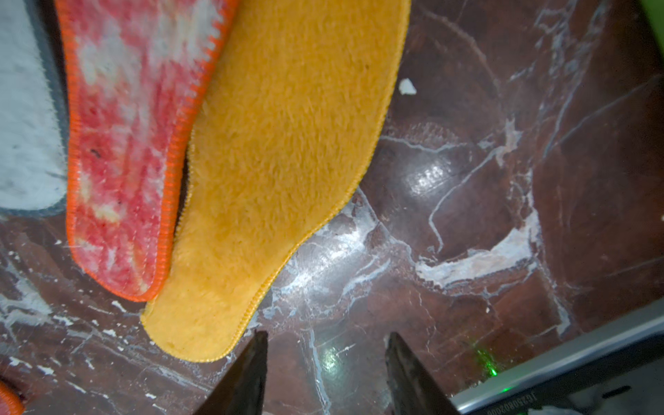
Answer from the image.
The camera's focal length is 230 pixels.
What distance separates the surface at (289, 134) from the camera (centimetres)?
About 10.1 cm from the camera.
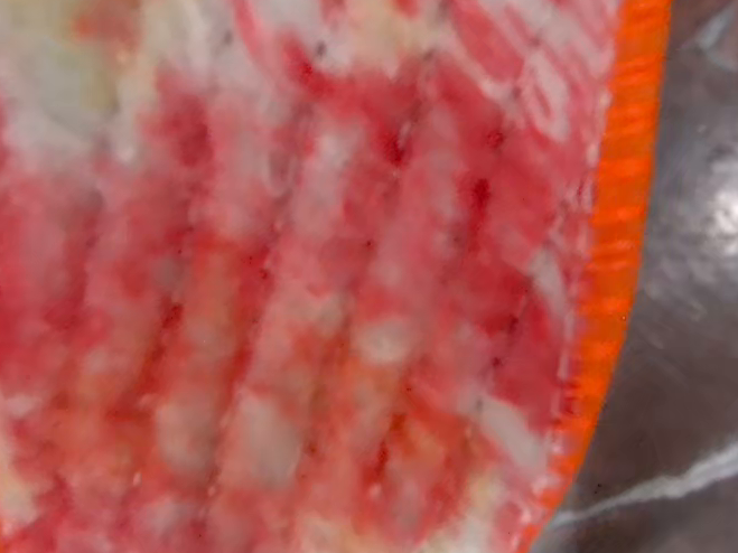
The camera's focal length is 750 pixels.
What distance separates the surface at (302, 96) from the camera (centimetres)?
About 6.6 cm from the camera.
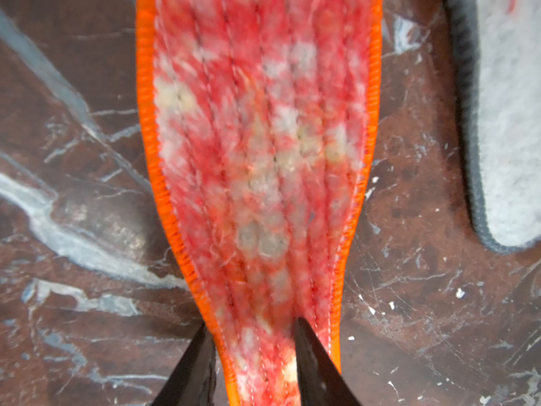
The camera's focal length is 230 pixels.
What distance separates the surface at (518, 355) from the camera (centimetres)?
About 16.3 cm from the camera.
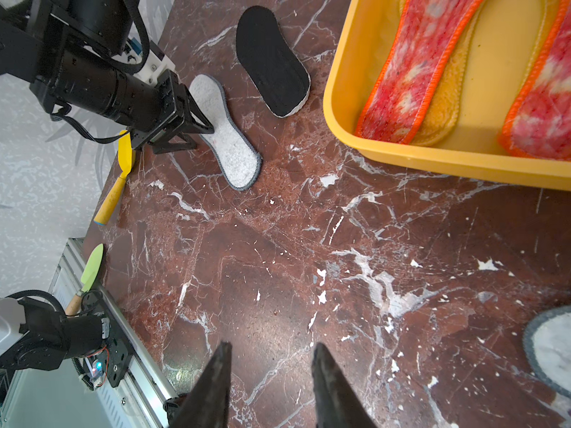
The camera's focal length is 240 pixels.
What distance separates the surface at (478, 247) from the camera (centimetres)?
About 21.1 cm from the camera.
